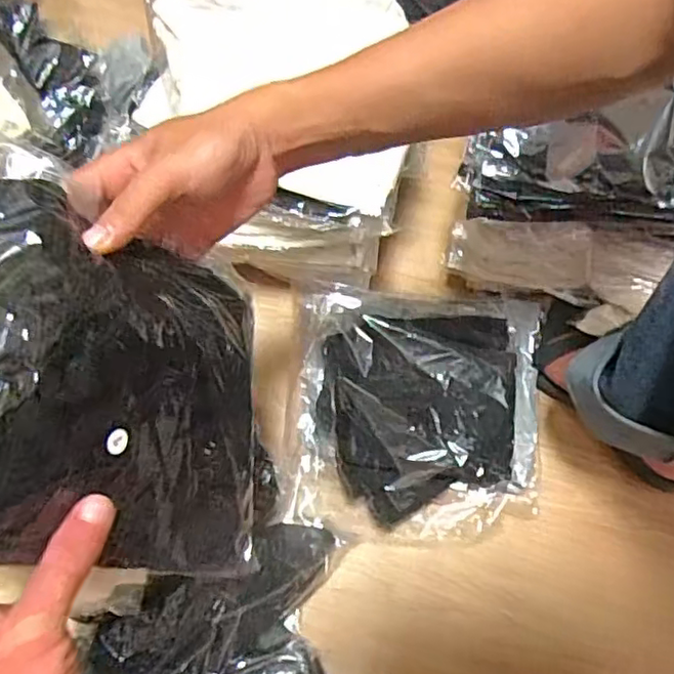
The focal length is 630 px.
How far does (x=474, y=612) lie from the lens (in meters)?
0.601

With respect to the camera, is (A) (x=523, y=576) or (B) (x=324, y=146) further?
(A) (x=523, y=576)

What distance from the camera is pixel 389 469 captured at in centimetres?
59.8

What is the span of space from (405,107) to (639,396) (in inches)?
10.82

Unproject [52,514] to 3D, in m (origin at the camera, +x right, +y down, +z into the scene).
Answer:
(-0.136, 0.085, 0.305)

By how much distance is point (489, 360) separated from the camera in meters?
0.636

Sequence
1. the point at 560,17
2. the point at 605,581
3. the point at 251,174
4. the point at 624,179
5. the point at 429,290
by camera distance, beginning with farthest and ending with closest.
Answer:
the point at 429,290, the point at 605,581, the point at 624,179, the point at 251,174, the point at 560,17

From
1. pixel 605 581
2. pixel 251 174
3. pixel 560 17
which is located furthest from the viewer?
pixel 605 581

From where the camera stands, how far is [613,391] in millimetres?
479

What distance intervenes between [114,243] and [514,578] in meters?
0.487

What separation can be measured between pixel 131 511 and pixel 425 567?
36.0cm

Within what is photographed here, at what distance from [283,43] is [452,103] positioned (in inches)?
12.28

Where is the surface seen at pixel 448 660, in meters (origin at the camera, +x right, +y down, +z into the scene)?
(0.103, 0.299, 0.587)

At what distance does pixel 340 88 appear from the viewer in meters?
0.363

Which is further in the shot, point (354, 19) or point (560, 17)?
point (354, 19)

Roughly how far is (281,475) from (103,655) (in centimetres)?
21.4

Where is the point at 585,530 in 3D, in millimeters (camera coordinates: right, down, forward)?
(246, 191, 629)

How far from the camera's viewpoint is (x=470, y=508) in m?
0.595

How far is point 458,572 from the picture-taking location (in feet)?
2.019

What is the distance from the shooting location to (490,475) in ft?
1.962

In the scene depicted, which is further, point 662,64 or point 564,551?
point 564,551

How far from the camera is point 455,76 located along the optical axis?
0.350m

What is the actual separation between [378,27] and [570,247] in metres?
0.287
